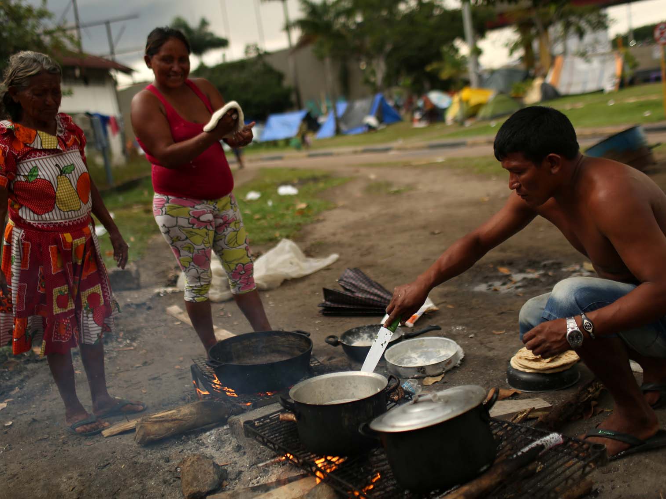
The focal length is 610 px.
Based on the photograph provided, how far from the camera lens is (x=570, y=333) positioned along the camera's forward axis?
2.24 metres

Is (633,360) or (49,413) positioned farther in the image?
(49,413)

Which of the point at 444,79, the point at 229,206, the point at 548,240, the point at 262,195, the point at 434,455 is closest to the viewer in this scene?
the point at 434,455

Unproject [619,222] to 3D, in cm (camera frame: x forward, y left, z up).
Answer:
(219, -102, 10)

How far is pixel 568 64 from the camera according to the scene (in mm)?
24962

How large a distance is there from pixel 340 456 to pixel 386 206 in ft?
21.9

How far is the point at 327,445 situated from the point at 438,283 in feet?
3.04

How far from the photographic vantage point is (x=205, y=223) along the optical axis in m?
3.70

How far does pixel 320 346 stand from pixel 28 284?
2.01 m

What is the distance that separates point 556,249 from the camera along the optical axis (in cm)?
575

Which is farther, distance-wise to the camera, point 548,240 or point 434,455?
point 548,240

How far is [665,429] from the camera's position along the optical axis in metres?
2.66

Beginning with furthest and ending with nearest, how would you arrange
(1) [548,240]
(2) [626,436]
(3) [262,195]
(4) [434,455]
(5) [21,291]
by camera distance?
(3) [262,195] → (1) [548,240] → (5) [21,291] → (2) [626,436] → (4) [434,455]

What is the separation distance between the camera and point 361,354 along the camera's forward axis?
3.74 metres

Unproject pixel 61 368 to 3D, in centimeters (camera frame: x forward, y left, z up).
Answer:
(340, 151, -67)

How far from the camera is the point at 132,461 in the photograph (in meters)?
2.96

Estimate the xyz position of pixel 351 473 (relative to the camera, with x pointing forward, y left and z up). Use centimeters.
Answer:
(239, -7, -87)

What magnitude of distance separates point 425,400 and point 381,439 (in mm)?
207

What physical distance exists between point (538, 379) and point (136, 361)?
2776 millimetres

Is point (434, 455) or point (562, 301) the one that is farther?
point (562, 301)

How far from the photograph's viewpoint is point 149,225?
380 inches

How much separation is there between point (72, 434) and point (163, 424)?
2.09 ft

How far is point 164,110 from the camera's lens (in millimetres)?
3518
